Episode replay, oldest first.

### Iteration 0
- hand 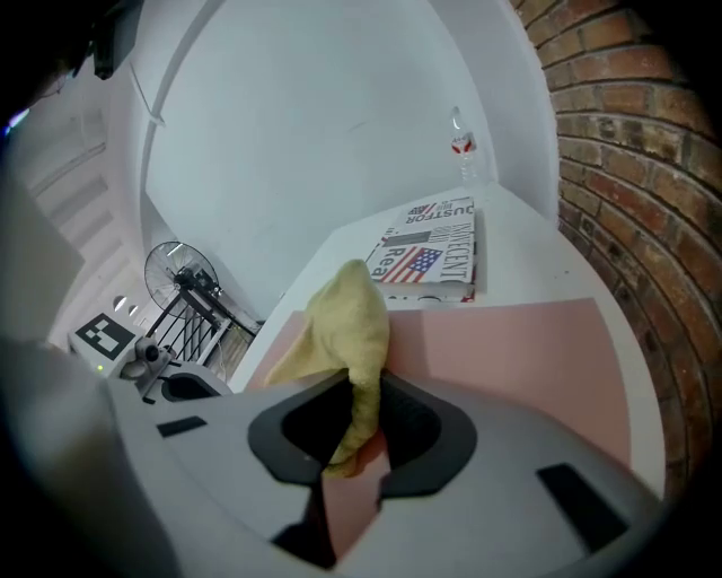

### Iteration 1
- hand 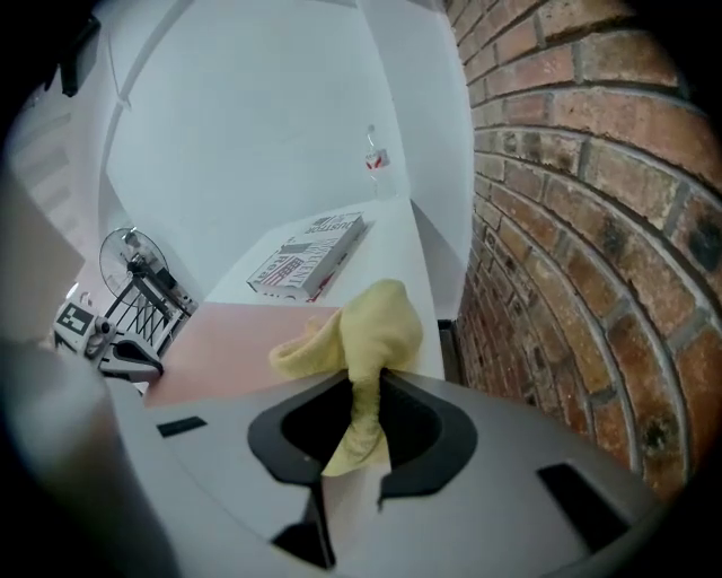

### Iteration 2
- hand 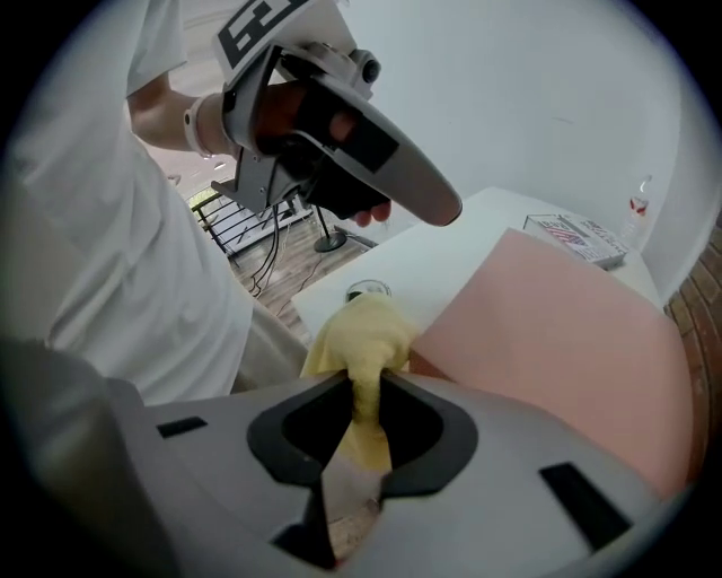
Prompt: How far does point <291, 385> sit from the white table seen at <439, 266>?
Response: roughly 0.251 metres

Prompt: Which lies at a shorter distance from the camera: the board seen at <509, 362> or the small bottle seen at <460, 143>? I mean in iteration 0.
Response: the board

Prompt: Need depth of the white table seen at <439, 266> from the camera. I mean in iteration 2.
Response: roughly 0.254 metres

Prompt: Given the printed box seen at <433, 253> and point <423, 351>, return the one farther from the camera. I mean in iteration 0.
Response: the printed box seen at <433, 253>

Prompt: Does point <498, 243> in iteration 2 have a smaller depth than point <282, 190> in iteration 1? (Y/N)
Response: Y

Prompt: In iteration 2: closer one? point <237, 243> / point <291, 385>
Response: point <291, 385>

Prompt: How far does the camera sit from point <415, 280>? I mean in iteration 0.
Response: roughly 0.199 metres

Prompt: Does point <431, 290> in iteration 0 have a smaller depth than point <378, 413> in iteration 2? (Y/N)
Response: N

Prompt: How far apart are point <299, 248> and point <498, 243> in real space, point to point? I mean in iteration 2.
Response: roughly 2.229 metres

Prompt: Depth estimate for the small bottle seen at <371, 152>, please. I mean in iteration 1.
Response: roughly 0.409 metres

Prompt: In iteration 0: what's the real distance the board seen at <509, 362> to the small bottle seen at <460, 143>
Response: roughly 0.507 metres

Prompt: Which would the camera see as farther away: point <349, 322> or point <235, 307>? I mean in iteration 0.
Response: point <235, 307>

